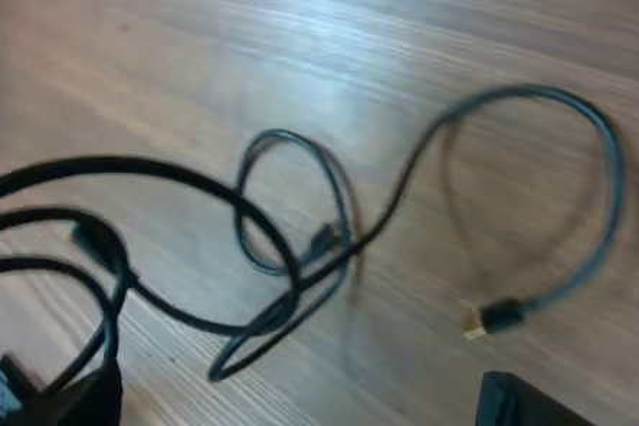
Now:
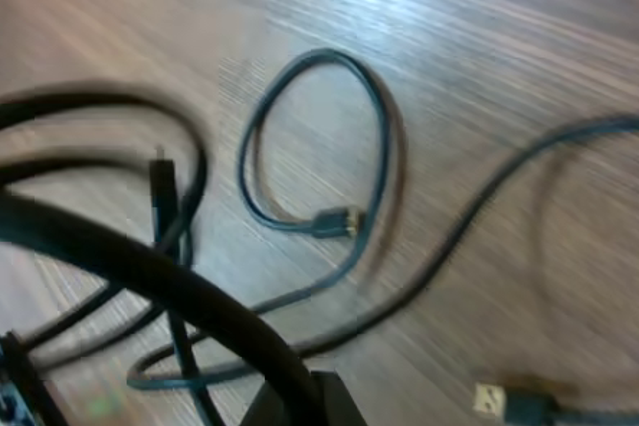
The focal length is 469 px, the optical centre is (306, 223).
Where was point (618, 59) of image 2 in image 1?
[479, 48]
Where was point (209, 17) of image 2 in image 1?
[184, 51]
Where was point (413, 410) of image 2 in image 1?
[377, 331]
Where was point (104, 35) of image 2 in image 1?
[91, 74]
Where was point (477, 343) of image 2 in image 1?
[416, 265]
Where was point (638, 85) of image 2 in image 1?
[493, 63]
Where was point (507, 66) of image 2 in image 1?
[410, 61]
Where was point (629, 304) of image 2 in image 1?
[511, 212]
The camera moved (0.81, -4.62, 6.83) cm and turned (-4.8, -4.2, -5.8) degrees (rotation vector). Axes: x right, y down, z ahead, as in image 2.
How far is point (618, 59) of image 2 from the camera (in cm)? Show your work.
Same point in image 1: (479, 48)
Lens distortion: small
Corrected for the turn = (479, 48) rotated by (4.8, 4.2, 5.8) degrees = (546, 17)
Parallax in x = 546 - 618 = -72 px
Pixels from centre = 546 - 306 = 240 px
Depth = (focal length * move right - pixels from centre * move ahead) / parallax = (469 * 0.81 - 240 * 6.83) / (-72) = (379.89 - 1639.2) / (-72) = -1259.31 / (-72) = 17.5 cm
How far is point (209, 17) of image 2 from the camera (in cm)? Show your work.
Same point in image 1: (184, 51)
Lens distortion: small
Corrected for the turn = (184, 51) rotated by (4.8, 4.2, 5.8) degrees = (237, -2)
Parallax in x = 237 - 209 = 28 px
Pixels from centre = 237 - 306 = -69 px
Depth = (focal length * move right - pixels from centre * move ahead) / parallax = (469 * 0.81 - (-69) * 6.83) / 28 = (379.89 - (-471.27)) / 28 = 851.16 / 28 = 30.4 cm
